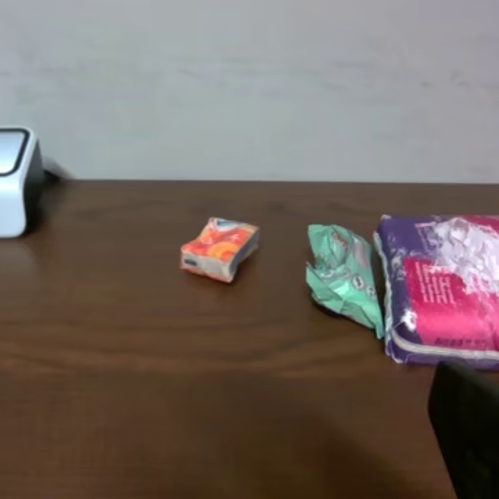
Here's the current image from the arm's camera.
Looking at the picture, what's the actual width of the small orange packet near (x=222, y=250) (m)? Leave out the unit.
0.054
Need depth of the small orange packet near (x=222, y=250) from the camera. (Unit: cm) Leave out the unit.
40.5
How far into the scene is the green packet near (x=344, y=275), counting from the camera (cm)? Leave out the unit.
35.9
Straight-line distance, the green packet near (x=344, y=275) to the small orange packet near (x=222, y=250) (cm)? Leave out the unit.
10.7
